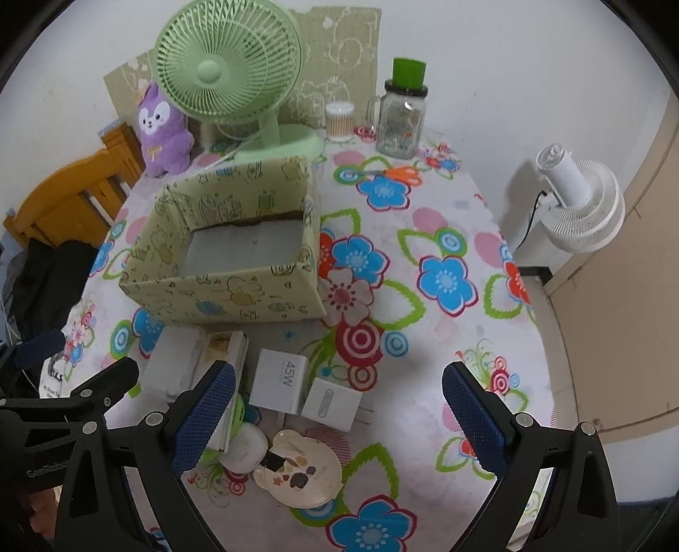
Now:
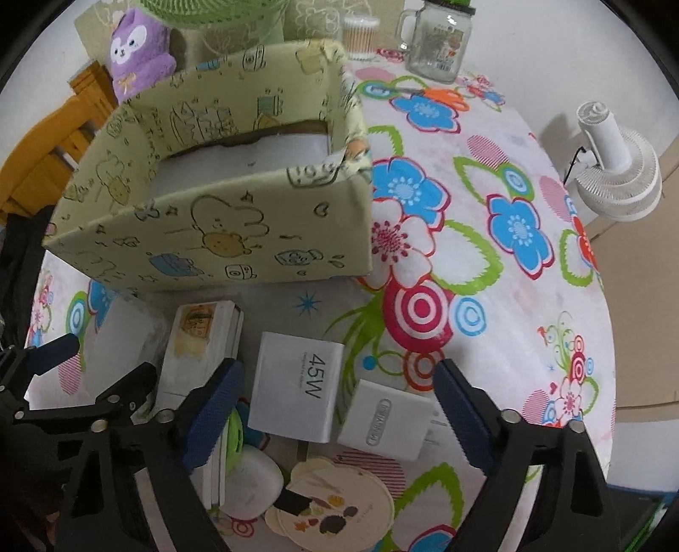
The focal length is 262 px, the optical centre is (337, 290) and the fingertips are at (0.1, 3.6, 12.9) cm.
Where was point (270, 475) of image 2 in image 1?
[259, 440]
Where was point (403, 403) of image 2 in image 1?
[341, 392]
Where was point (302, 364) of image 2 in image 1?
[282, 367]
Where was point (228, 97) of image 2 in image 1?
[239, 194]
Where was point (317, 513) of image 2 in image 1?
[288, 470]
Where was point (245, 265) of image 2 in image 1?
[251, 310]
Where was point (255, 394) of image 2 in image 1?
[254, 385]
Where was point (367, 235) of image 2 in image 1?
[316, 297]
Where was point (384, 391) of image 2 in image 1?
[330, 384]
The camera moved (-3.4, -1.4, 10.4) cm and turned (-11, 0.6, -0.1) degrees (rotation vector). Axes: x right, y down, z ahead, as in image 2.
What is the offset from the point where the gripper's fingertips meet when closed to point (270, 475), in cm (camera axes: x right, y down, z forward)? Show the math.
Same point in image 1: (259, 440)
Lens distortion: too large to triangulate
Depth by eye ≈ 12.3 cm
Right of the camera ≈ -4.0 cm
Down from the camera ≈ 10.9 cm
Offset = (right, down, depth) - fingertips = (-4.0, 10.9, 12.3) - (0.1, 3.6, 12.9) = (-4.1, 7.3, -0.6) cm
Between the fingers? no
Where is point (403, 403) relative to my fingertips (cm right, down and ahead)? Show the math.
Same point in image 1: (341, 392)
Lens distortion: small
Without the rotation = (341, 392) rotated by (11, -0.6, 0.1) degrees = (338, 337)
Parallax in y = 337 - 403 = -66 px
Pixels from centre = 337 - 290 = 47 px
Depth = (focal length × move down - pixels from centre × move ahead) / parallax = (262 × (-1.4) - 47 × 10.4) / (-66) = (-366.8 - 488.8) / (-66) = -855.6 / (-66) = 13.0 cm
Right of the camera ≈ 3.6 cm
Down from the camera ≈ 6.1 cm
Offset = (right, down, depth) - fingertips = (3.6, 6.1, 13.0) - (0.1, 3.6, 12.9) = (3.5, 2.5, 0.1) cm
Between the fingers? no
